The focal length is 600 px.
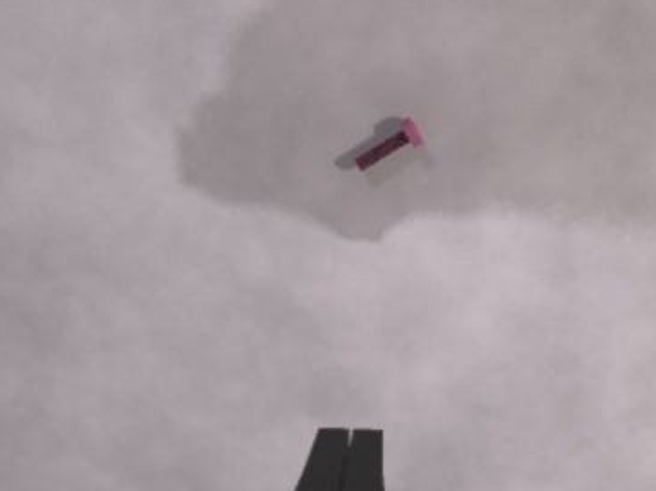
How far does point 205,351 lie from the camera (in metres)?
0.282

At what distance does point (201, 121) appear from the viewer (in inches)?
9.84

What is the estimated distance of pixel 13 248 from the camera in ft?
0.921

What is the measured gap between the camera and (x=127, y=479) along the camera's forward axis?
311mm

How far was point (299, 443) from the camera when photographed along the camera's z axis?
0.290 meters

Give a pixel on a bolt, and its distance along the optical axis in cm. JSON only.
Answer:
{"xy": [391, 145], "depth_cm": 23.2}

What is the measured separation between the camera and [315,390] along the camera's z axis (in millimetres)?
279

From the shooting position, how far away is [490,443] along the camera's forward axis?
274 millimetres
